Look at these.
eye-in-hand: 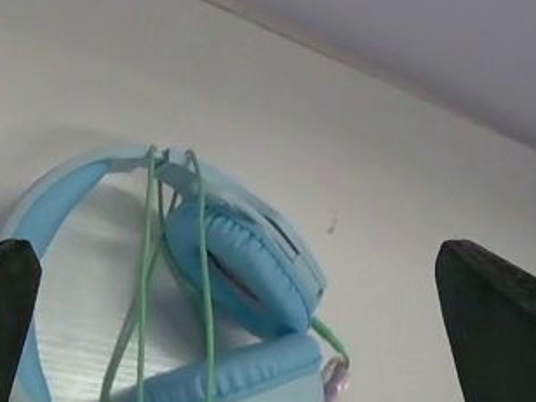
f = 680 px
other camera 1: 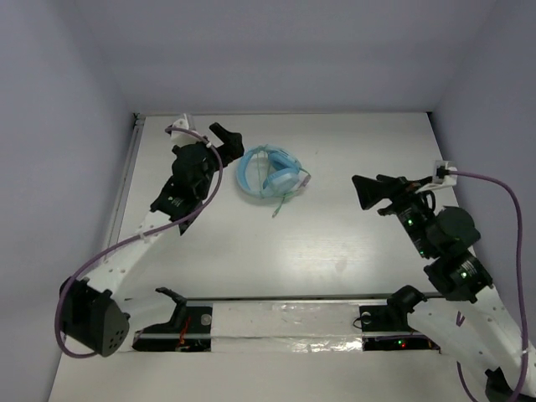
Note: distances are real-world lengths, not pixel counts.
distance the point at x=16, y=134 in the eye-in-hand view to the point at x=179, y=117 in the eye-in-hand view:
13.3 centimeters.
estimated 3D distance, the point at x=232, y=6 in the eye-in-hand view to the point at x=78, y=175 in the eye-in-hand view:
29.7 centimeters.
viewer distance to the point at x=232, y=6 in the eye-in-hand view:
62.6 centimeters.
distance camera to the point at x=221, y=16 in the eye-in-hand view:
60.9 centimeters.
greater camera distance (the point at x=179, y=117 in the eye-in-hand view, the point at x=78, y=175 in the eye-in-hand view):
The point at x=179, y=117 in the eye-in-hand view.
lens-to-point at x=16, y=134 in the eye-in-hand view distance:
44.4 centimeters.
